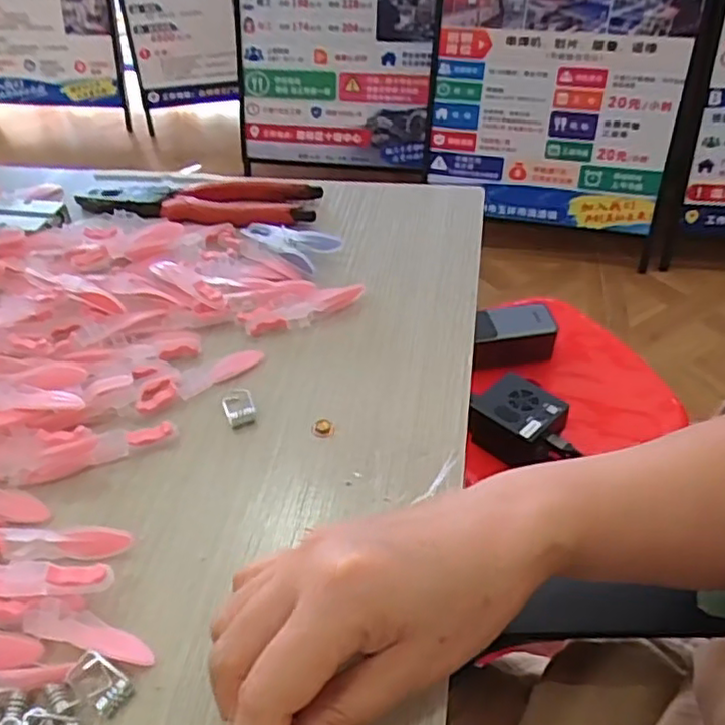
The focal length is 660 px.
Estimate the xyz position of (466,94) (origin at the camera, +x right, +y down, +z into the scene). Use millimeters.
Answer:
(253, -651, 1609)

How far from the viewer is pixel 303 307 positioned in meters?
0.399

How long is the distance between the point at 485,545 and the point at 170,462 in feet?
0.579

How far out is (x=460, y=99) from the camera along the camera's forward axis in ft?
5.268

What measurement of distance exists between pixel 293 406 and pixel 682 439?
7.57 inches

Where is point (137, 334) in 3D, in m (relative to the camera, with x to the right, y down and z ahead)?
(-0.133, -0.016, 0.391)

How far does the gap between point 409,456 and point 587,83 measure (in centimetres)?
149.5

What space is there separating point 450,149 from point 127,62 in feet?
4.540

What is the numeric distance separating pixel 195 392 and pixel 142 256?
0.141m

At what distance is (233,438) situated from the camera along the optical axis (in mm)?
343

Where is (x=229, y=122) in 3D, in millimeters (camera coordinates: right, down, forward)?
(-519, -937, 2578)

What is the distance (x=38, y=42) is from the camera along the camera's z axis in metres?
2.439

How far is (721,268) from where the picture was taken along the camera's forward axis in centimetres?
167.6

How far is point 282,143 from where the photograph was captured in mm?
2004

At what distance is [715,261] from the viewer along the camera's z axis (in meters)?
1.679

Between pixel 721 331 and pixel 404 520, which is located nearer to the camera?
pixel 404 520

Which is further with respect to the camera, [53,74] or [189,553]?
[53,74]

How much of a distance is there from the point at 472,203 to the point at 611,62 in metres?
1.294

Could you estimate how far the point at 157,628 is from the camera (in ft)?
0.890

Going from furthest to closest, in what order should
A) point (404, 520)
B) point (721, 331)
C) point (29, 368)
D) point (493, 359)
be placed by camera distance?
point (721, 331)
point (493, 359)
point (29, 368)
point (404, 520)

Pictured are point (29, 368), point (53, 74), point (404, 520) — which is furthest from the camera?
point (53, 74)

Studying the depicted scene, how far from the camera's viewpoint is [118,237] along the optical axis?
0.460 metres

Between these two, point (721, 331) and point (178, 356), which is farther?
point (721, 331)
